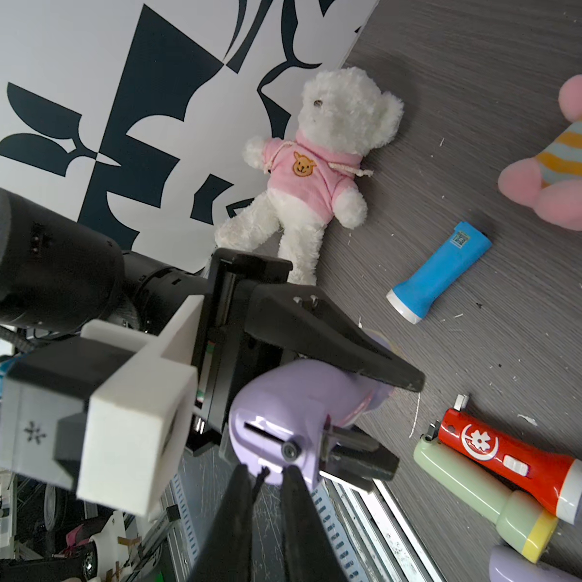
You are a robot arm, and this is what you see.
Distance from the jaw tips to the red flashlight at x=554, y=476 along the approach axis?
11.9 centimeters
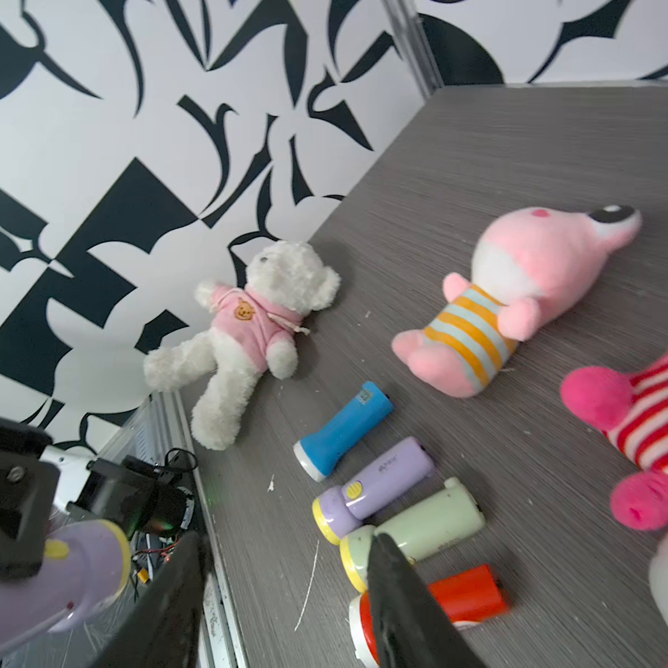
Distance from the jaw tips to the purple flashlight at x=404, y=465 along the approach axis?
19.2 centimeters
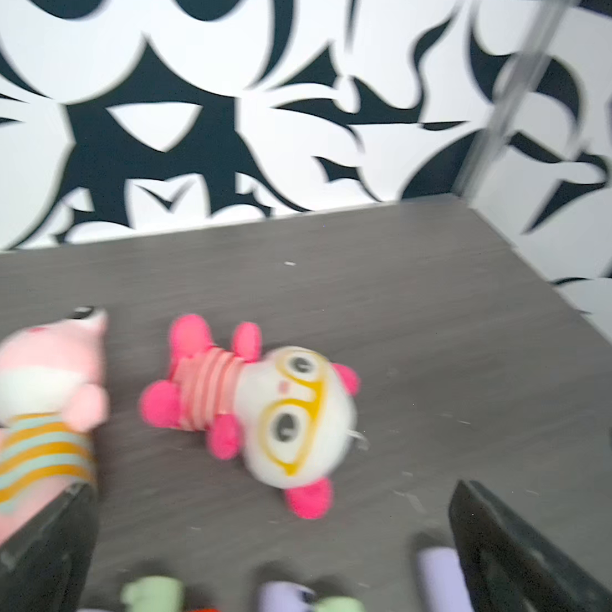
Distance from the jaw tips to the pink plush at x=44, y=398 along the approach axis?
18.0 centimeters
